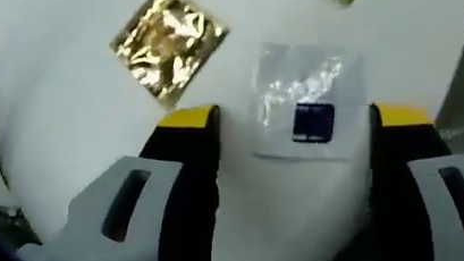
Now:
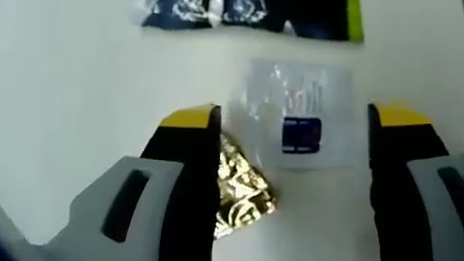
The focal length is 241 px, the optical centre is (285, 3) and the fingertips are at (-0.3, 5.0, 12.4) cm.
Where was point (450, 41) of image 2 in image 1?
[438, 52]
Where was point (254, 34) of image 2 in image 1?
out of view
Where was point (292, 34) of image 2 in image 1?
out of view
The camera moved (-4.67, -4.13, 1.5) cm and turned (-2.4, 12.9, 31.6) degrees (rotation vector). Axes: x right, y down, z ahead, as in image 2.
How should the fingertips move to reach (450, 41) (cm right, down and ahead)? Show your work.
Same point in image 1: (438, 52)
Lens distortion: too large to triangulate
Estimated depth ≈ 13.8 cm
Right of the camera ≈ 11.5 cm
Down from the camera ≈ 2.7 cm
Offset = (right, down, depth) - fingertips = (11.5, 2.7, 13.8) - (-0.3, 5.0, 12.4) = (11.8, -2.3, 1.4) cm
Would closing now pinch that exact spot? no
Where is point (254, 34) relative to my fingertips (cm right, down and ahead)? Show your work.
Same point in image 1: out of view, so can't triangulate
Estimated depth ≈ 14.5 cm
Right of the camera = (x - centre x) × depth / focal length = (254 - 285) × 14.5 / 241 = -1.9 cm
Down from the camera = (y - centre y) × depth / focal length = (34 - 3) × 14.5 / 241 = 1.9 cm
Offset = (right, down, depth) - fingertips = (-1.9, 1.9, 14.5) - (-0.3, 5.0, 12.4) = (-1.6, -3.1, 2.1) cm
Would closing now pinch that exact spot? no
